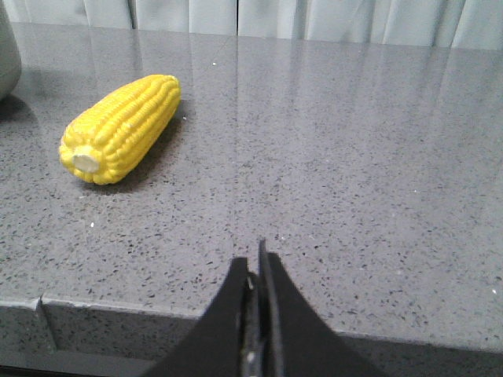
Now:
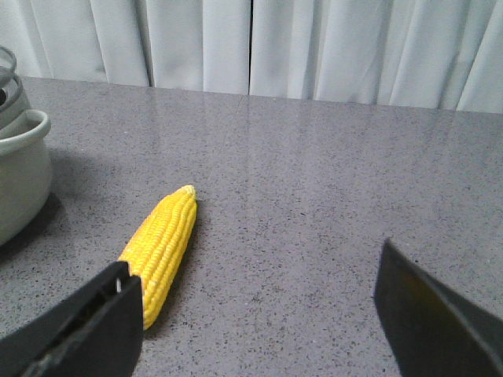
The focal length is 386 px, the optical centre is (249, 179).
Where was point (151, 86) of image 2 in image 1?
[134, 28]
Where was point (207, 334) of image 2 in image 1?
[192, 189]
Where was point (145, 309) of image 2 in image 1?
[118, 146]
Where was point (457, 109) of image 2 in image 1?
[452, 46]
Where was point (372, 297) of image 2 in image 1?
[375, 164]
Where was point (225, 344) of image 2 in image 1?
[212, 196]
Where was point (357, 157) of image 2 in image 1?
[352, 74]
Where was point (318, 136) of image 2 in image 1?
[311, 61]
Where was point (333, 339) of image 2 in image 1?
[334, 193]
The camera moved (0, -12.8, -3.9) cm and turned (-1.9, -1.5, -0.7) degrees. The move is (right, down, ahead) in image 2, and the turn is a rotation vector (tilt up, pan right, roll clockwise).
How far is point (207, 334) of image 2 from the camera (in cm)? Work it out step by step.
In image 1: (192, 189)
Lens distortion: small
Without the rotation = (192, 189) rotated by (1.9, 1.5, 0.7) degrees = (202, 176)
Parallax in y = 176 - 334 = -158 px
Pixels from centre = 176 - 179 = -3 px
Depth = (focal length · move down - pixels from centre · move ahead) / parallax = (386 · (-12.8) - (-3) · (-3.9)) / (-158) = (-4940.8 - 11.7) / (-158) = -4952.5 / (-158) = 31.3 cm
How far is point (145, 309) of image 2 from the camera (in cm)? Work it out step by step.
In image 1: (118, 146)
Lens distortion: small
Without the rotation = (118, 146) rotated by (1.9, 1.5, 0.7) degrees = (129, 132)
Parallax in y = 132 - 309 = -177 px
Pixels from centre = 132 - 179 = -47 px
Depth = (focal length · move down - pixels from centre · move ahead) / parallax = (386 · (-12.8) - (-47) · (-3.9)) / (-177) = (-4940.8 - 183.3) / (-177) = -5124.1 / (-177) = 28.9 cm
